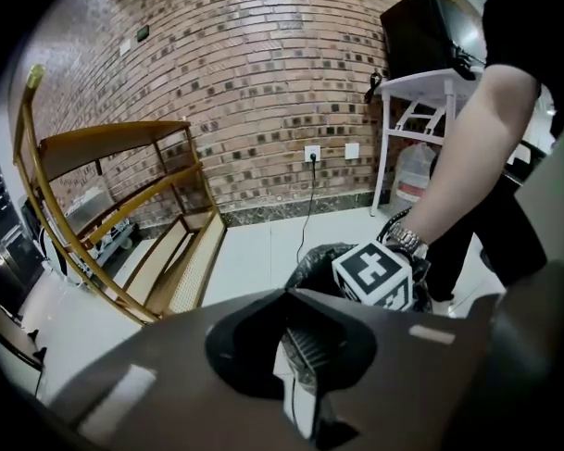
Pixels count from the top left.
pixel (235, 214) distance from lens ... 0.896 m
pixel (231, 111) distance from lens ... 0.565 m
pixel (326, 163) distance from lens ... 0.753 m
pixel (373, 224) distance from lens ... 0.762 m
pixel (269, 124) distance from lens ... 0.620 m
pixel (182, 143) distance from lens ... 0.622 m
